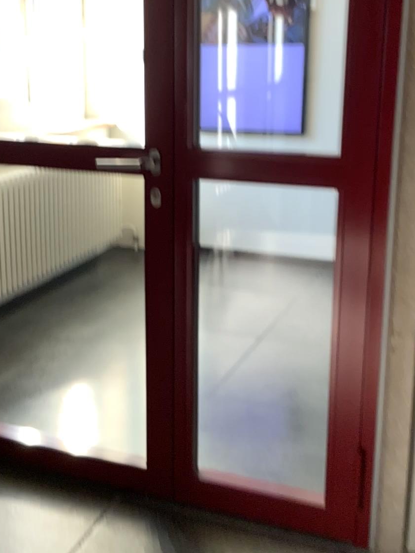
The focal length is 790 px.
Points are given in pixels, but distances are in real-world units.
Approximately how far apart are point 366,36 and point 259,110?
9.64 ft

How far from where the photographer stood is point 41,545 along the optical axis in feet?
7.50

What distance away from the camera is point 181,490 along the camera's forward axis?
8.02 ft

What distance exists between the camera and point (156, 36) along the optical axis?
2078mm

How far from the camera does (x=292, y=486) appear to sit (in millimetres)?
2475

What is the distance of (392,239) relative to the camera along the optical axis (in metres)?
1.98

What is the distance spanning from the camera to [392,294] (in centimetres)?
200

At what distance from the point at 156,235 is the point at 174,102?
0.38m

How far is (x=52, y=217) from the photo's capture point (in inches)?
175

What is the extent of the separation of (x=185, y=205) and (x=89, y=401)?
3.88 ft

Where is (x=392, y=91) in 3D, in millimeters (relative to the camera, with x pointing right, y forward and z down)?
(452, 1929, -452)

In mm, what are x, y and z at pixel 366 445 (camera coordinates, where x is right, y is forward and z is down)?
(431, 2205, 458)

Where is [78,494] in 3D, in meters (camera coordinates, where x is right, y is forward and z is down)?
(-0.41, 2.55, 0.69)

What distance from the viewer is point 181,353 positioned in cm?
233

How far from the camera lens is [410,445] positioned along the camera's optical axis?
2.09m
